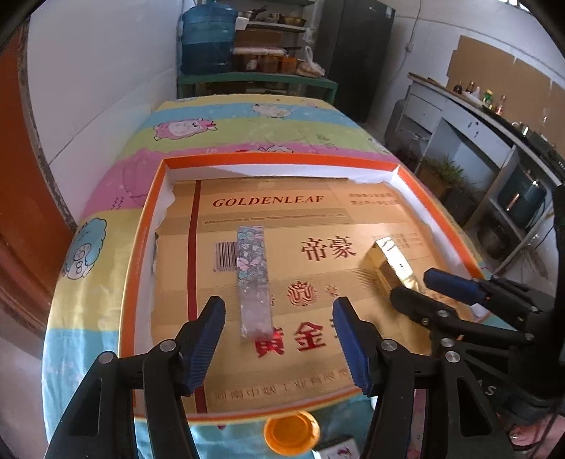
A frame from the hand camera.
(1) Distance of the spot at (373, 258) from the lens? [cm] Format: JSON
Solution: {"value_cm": 18.4}
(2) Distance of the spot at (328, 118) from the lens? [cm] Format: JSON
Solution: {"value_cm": 48.7}
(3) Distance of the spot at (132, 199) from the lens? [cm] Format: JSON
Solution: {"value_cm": 20.6}
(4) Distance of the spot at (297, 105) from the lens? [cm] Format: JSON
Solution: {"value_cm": 53.5}
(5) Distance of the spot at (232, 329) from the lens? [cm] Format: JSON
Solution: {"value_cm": 13.3}
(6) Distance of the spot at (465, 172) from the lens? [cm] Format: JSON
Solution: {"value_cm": 111.5}
